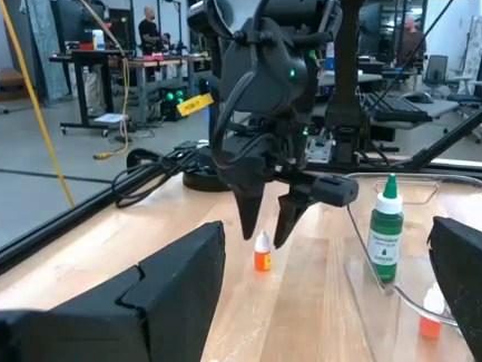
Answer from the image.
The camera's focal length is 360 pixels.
which way should the green-tipped bottle at pixel (389, 217) move sideways to be horizontally centered in the image? one word please.

Left

Can you say whether moving the gripper left would take it away from the tiny bottle at pixel (262, 246)? True or false?

False

